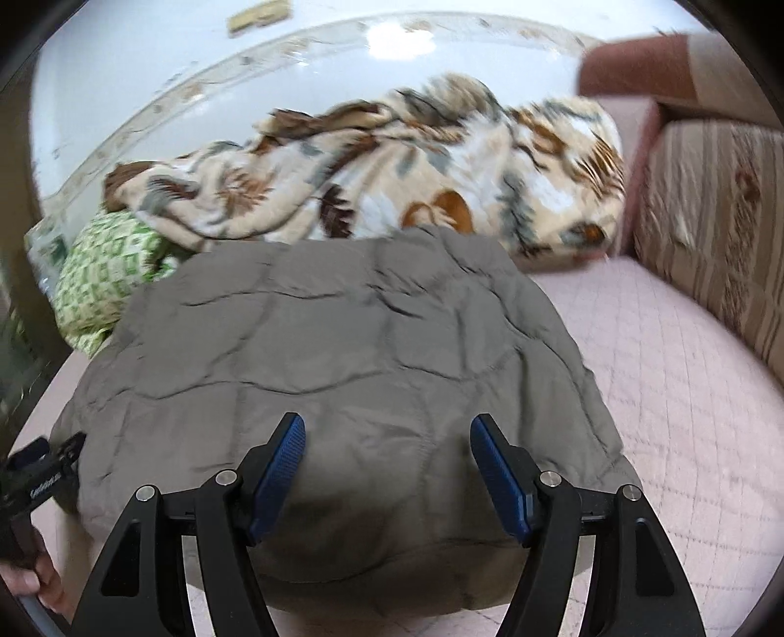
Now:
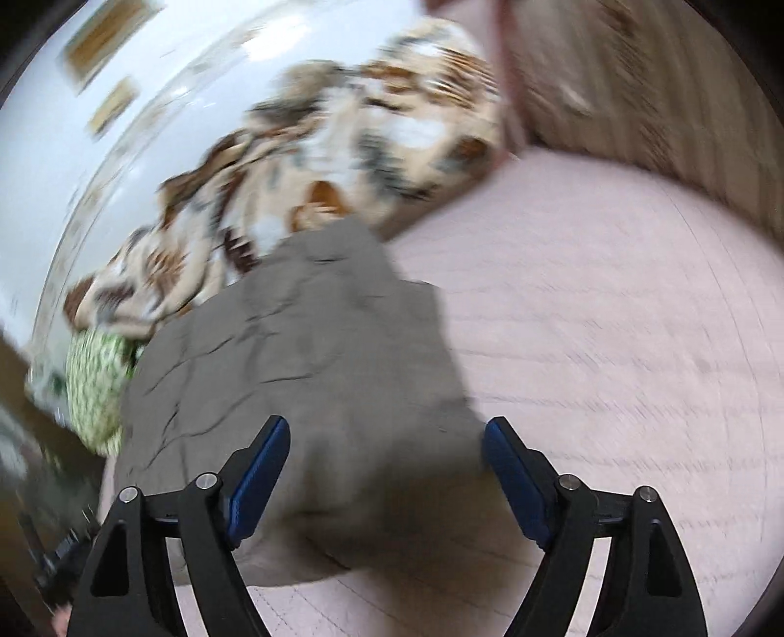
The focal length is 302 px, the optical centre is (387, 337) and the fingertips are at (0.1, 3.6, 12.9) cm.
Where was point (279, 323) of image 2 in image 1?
[418, 306]
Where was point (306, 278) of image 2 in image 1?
[450, 276]
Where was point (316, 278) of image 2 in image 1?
[460, 281]
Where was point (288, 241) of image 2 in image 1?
[428, 230]
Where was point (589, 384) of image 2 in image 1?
[664, 467]
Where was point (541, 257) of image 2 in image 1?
[632, 353]
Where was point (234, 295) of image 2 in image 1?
[353, 252]
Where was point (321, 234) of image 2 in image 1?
[469, 242]
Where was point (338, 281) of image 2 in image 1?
[485, 295]
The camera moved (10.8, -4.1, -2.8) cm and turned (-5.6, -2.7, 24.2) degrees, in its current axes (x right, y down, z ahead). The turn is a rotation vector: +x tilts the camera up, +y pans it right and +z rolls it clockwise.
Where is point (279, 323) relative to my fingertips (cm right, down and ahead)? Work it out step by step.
Same point in image 1: (418, 306)
Lens distortion: small
With the camera's turn undone = (418, 306) rotated by (5.6, 2.7, -24.2) degrees = (411, 263)
Parallax in x = 411 - 279 = 132 px
Pixels from centre = 411 - 387 = 24 px
Depth = (focal length × move right - pixels from centre × move ahead) / parallax = (302 × 10.8 - 24 × (-2.8)) / 132 = (3261.6 - (-67.2)) / 132 = 3328.8 / 132 = 25.2 cm
Right of the camera ≈ -9.4 cm
Down from the camera ≈ -1.3 cm
From the fingertips = (right, down, depth) - fingertips = (-9.4, -1.3, 25.2) - (0.1, 3.6, 12.9) = (-9.5, -4.9, 12.3) cm
Would closing now pinch that exact spot? no
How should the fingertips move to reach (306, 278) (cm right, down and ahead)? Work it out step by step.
Same point in image 1: (450, 276)
Lens distortion: small
With the camera's turn undone = (450, 276) rotated by (5.6, 2.7, -24.2) degrees = (428, 220)
Parallax in x = 428 - 306 = 122 px
Pixels from centre = 428 - 387 = 41 px
Depth = (focal length × move right - pixels from centre × move ahead) / parallax = (302 × 10.8 - 41 × (-2.8)) / 122 = (3261.6 - (-114.8)) / 122 = 3376.4 / 122 = 27.7 cm
Right of the camera ≈ -7.7 cm
Down from the camera ≈ -5.6 cm
From the fingertips = (right, down, depth) - fingertips = (-7.7, -5.6, 27.7) - (0.1, 3.6, 12.9) = (-7.8, -9.2, 14.8) cm
Would closing now pinch that exact spot? no
